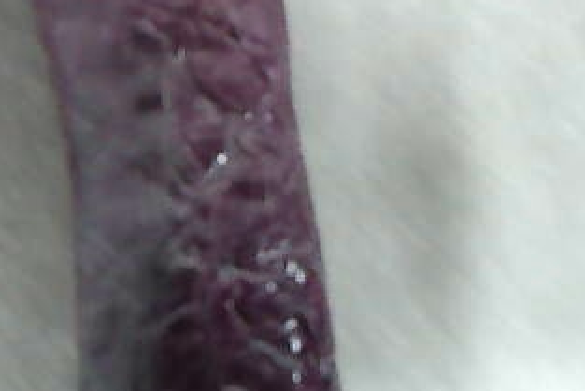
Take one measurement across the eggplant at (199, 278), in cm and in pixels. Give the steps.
Actual span ≈ 3.1 cm
Edge pixels: (76, 292), (322, 265)
Span in pixels = √((322 − 76)² + (292 − 265)²) = 247 px
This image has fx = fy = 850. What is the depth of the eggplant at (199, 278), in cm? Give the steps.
Depth = focal length × actual span ÷ span in pixels = 850 × 3.1 ÷ 247 = 10.7 cm
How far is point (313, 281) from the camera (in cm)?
10.3
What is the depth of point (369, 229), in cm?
15.0
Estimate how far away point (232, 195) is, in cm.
10.0
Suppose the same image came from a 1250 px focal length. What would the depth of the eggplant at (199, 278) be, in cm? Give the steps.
Depth = focal length × actual span ÷ span in pixels = 1250 × 3.1 ÷ 247 = 15.7 cm
